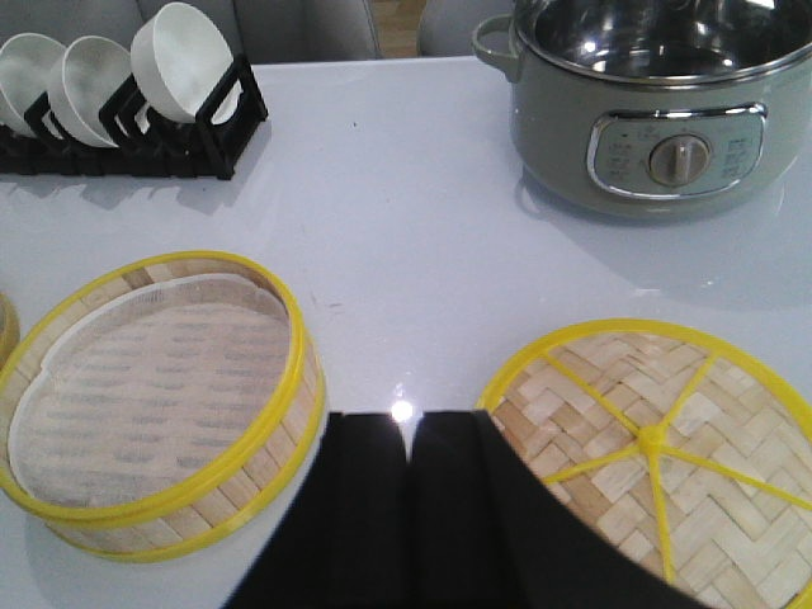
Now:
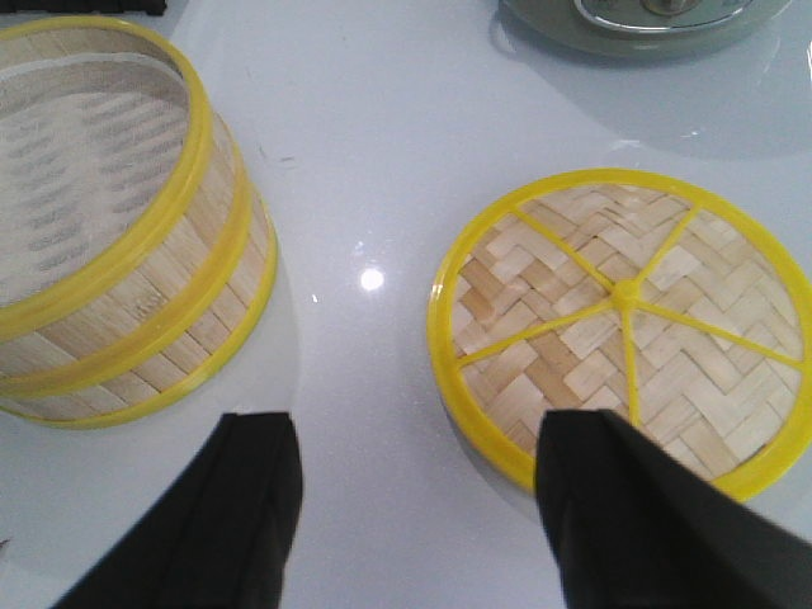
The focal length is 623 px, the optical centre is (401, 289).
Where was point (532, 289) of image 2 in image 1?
[562, 432]
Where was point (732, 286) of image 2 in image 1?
[753, 432]
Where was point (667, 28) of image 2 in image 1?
[675, 195]
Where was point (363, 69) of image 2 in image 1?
[403, 225]
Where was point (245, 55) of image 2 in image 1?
[300, 213]
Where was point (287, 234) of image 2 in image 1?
[333, 374]
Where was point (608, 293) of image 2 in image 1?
[634, 437]
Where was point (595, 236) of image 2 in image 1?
[620, 382]
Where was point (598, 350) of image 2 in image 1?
[628, 494]
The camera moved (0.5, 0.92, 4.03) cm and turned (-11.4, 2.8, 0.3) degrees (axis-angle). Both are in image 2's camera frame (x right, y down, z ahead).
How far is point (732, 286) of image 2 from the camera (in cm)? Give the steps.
Match in image 1: (753, 432)
Lens distortion: small
With the camera's turn undone = (753, 432) rotated by (11.4, -2.8, -0.3) degrees = (706, 302)
Disparity in x = 706 − 732 = -26 px
Pixels from centre = 706 − 401 = 305 px
Depth = (focal length × move right − pixels from centre × move ahead) / disparity = (623 × 0.5 − 305 × 4.03) / (-26) = (311.5 − 1229.15) / (-26) = -917.65 / (-26) = 35.3 cm
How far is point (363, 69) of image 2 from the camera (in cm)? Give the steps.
Match in image 1: (403, 225)
Lens distortion: small
With the camera's turn undone = (403, 225) rotated by (11.4, -2.8, -0.3) degrees = (371, 95)
Disparity in y = 95 − 69 = 26 px
Pixels from centre = 95 − 289 = -194 px
Depth = (focal length × move down − pixels from centre × move ahead) / disparity = (623 × 0.92 − (-194) × 4.03) / 26 = (573.16 − (-781.82)) / 26 = 1354.98 / 26 = 52.1 cm
